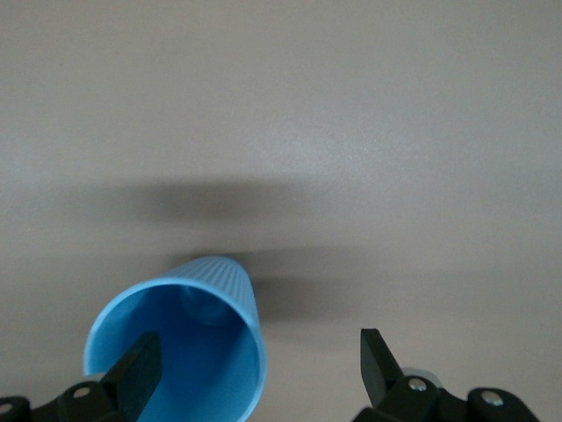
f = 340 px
sideways and up-down end effector shift to the cup seen at column 198, row 338 = 4.7 cm left / 3.4 cm down.
forward TCP travel left to the cup seen at column 198, row 338 = 6.6 cm.
